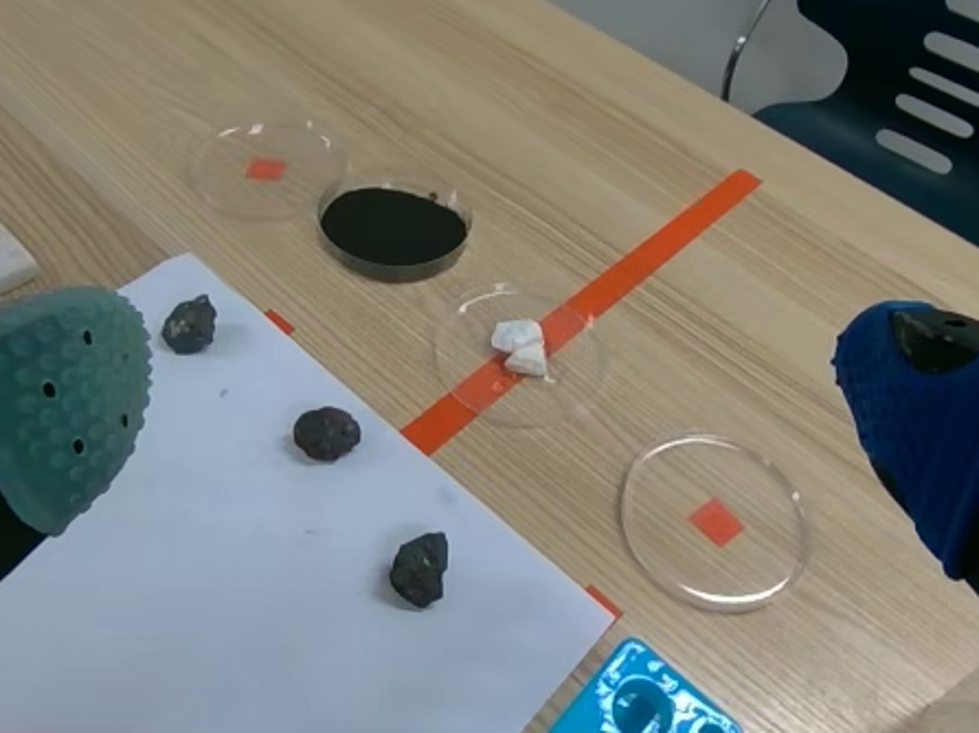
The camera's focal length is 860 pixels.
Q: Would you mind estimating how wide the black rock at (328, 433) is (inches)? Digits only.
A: 1.0
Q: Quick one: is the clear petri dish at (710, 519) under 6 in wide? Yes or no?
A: yes
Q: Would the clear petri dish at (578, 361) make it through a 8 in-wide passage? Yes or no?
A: yes
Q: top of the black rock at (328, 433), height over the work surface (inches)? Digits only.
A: 0.8
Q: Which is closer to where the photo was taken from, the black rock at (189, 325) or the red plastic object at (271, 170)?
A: black rock
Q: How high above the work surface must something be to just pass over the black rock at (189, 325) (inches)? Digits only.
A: 0.8
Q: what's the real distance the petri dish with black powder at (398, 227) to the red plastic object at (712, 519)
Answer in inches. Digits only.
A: 9.5
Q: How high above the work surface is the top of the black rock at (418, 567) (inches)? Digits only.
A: 0.7
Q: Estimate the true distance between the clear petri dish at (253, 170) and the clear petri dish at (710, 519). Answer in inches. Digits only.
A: 13.2
